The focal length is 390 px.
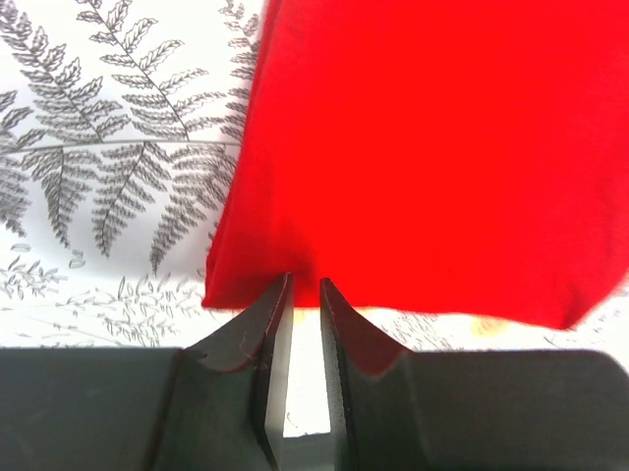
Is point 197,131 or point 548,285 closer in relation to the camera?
point 197,131

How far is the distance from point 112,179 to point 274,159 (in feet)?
0.169

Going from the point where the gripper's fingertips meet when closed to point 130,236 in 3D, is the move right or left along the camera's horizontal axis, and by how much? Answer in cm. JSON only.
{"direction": "left", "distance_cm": 6.0}

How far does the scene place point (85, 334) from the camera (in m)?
0.153

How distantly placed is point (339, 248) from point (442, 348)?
12.7 cm

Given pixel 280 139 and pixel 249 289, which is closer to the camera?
pixel 280 139

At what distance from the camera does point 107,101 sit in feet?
0.354

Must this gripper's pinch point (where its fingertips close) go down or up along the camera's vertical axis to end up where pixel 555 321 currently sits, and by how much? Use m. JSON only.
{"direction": "down", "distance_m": 0.030}

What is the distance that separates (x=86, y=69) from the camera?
102mm

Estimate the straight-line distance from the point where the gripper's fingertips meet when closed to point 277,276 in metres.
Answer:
0.011

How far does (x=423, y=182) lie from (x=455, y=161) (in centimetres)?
1.4

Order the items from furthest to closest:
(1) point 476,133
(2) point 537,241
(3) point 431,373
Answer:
(2) point 537,241
(1) point 476,133
(3) point 431,373

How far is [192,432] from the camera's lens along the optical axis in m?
0.040

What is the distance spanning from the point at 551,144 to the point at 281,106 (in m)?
0.110

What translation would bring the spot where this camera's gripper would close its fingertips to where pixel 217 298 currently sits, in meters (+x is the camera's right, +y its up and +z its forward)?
(-0.033, -0.005, 0.001)

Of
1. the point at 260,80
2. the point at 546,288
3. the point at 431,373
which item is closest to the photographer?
the point at 431,373

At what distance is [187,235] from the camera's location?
140mm

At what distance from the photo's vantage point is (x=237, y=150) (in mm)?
127

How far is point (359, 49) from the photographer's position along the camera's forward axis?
0.113 meters

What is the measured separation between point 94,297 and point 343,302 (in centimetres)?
9.6

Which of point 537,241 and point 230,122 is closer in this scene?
point 230,122

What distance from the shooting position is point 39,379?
0.104 feet

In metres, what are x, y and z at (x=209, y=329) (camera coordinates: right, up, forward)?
(-0.043, -0.040, 0.171)

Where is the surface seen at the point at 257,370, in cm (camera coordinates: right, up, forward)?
(-0.8, -2.2, 6.5)

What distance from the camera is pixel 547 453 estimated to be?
0.028 meters

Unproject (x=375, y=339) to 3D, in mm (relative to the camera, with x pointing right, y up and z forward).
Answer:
(15, -22, 86)

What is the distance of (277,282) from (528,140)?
0.110 meters
